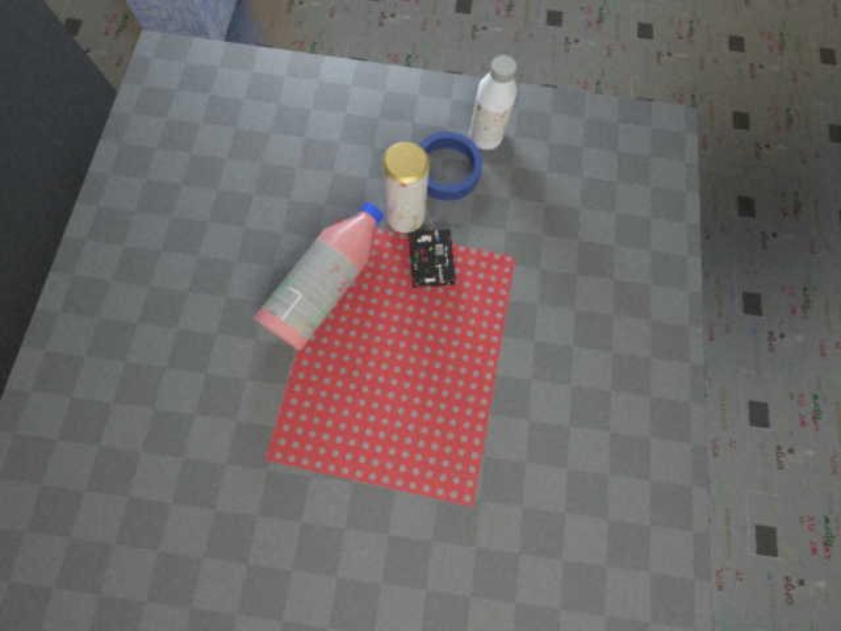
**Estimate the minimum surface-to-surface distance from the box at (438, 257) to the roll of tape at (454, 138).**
5 cm

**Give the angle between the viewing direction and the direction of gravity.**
16°

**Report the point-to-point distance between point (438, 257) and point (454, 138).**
18 cm

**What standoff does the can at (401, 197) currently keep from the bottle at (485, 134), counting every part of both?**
13 cm

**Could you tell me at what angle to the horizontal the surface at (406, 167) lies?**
0°

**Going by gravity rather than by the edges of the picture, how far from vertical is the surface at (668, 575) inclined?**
90°

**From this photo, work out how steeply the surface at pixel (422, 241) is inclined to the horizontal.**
0°

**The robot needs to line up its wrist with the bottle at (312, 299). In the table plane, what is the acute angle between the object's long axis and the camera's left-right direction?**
56°

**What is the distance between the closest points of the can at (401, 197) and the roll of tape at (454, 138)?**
2 cm

